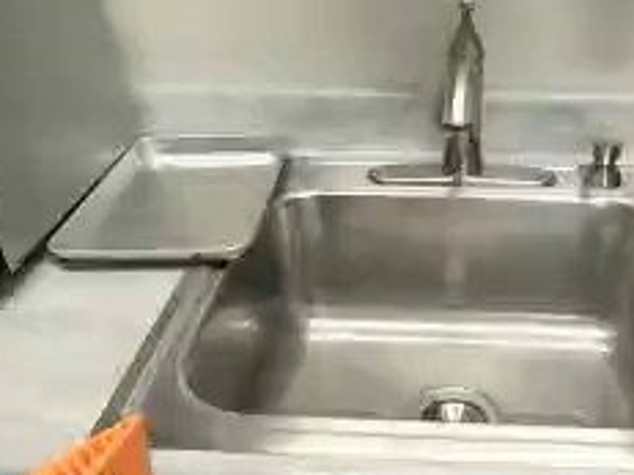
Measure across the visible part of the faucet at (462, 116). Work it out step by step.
Real size ≈ 23.0 cm
Edges: (462, 4), (462, 185)
Apparent size = 185 - 4 = 181 px
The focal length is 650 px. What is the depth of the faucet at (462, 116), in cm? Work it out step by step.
Distance = focal length * real size / apparent size = 650 * 23.0 / 181 = 82.6 cm
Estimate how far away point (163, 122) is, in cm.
98.3
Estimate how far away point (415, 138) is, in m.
0.977
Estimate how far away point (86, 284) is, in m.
0.727
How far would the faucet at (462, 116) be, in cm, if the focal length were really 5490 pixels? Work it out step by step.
Distance = focal length * real size / apparent size = 5490 * 23.0 / 181 = 697.6 cm
